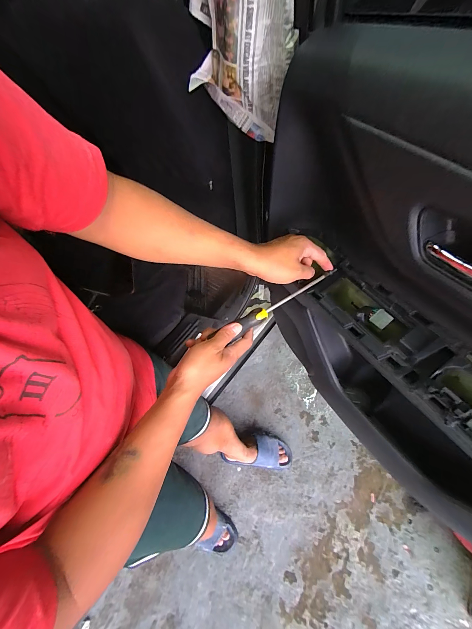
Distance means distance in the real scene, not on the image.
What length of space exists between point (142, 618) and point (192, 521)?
2.394 ft

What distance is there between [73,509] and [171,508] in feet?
0.885

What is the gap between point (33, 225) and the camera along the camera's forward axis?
0.888ft

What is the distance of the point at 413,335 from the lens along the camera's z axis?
1.283ft

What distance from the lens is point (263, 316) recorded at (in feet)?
1.423

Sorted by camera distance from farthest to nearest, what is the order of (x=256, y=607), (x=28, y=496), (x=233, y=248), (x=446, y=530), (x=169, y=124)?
(x=446, y=530) > (x=256, y=607) > (x=169, y=124) > (x=233, y=248) > (x=28, y=496)

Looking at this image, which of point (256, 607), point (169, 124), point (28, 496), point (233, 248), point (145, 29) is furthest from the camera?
point (256, 607)

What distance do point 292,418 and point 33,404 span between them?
1.099m

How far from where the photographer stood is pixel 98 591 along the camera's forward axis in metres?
0.234

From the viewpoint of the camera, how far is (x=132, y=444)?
12.10 inches

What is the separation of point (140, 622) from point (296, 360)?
3.705 feet

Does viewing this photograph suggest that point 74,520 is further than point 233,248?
No

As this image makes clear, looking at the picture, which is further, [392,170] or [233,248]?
[233,248]

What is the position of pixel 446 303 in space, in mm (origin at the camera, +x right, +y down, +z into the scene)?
(259, -11, 333)

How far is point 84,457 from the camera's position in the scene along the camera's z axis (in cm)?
27.5

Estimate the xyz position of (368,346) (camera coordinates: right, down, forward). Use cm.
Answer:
(20.4, 5.3, 40.8)

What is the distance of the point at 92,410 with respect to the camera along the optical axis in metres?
0.274

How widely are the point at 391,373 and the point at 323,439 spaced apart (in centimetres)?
85.8

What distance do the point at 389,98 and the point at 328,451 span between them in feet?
3.787

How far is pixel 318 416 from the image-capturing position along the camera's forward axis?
1150 mm

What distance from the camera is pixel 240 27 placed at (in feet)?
1.388

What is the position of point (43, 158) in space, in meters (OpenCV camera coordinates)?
(-0.179, -0.143, 0.237)
